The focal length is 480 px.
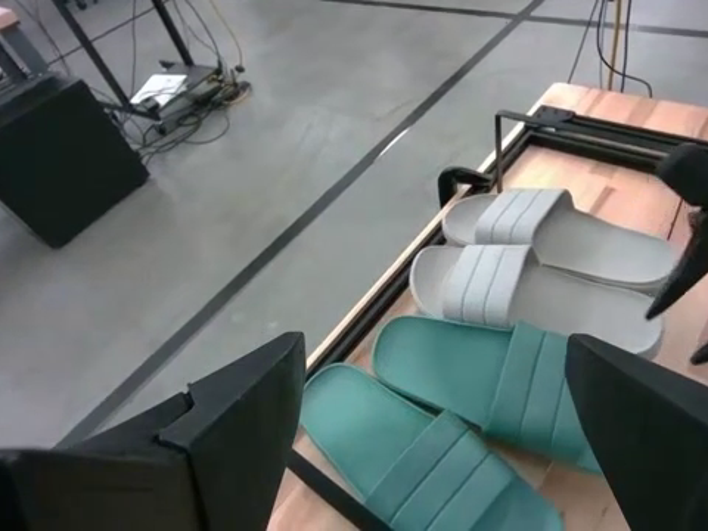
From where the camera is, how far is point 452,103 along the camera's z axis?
2500 mm

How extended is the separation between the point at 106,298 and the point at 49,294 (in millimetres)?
330

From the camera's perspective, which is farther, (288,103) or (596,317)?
(288,103)

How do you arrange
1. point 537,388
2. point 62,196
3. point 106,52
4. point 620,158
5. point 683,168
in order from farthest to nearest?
1. point 106,52
2. point 62,196
3. point 620,158
4. point 537,388
5. point 683,168

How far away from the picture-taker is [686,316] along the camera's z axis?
0.486 meters

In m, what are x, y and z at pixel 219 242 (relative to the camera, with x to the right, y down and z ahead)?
(-0.605, -0.103, 2.221)

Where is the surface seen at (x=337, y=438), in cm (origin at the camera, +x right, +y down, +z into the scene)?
(-1.5, 15.8, 43.7)

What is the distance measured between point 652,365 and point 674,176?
0.257 meters

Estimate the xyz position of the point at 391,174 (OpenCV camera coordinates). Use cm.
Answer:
(17.9, -42.2, 222.5)

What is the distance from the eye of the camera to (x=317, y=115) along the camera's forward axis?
9.003 ft

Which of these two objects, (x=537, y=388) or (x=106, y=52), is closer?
(x=537, y=388)

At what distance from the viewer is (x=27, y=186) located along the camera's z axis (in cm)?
228.6

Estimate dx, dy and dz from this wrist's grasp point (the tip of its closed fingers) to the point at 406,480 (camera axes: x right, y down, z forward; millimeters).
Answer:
(22, 148, 261)

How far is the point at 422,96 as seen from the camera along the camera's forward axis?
8.582 ft

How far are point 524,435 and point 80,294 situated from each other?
7.524ft

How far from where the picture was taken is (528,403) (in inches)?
14.95

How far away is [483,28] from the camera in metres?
2.969

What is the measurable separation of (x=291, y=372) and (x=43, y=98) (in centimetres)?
263.6

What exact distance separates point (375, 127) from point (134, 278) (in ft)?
4.510

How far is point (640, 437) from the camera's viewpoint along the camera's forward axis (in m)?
0.075

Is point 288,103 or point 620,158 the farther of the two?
point 288,103

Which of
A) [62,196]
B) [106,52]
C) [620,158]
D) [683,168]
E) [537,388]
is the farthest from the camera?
[106,52]

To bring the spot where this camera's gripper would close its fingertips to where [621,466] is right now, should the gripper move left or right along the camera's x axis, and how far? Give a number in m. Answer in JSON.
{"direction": "right", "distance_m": 0.028}

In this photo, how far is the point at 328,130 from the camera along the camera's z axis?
2612mm

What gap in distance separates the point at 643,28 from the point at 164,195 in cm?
272.5

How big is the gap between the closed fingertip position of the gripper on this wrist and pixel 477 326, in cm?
37.4

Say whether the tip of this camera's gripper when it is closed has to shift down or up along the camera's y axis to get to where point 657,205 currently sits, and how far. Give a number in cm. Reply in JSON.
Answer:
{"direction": "up", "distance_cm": 9.7}
